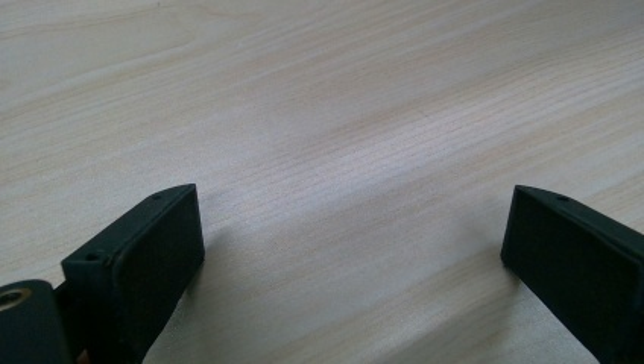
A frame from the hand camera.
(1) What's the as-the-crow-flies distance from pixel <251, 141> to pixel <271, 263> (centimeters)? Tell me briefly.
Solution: About 4.4 cm, straight-line.
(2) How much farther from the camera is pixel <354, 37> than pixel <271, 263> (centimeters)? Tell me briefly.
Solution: By about 4.3 cm.
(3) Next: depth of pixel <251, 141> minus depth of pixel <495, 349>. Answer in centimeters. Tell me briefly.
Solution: 3.0 cm.
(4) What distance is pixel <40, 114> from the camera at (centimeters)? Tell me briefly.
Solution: Around 12.2 cm.
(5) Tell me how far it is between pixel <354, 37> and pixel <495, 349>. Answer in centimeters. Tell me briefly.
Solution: ~12.4 cm
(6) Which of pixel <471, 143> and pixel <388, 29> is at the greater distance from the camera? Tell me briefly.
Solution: Pixel <388, 29> is deeper.
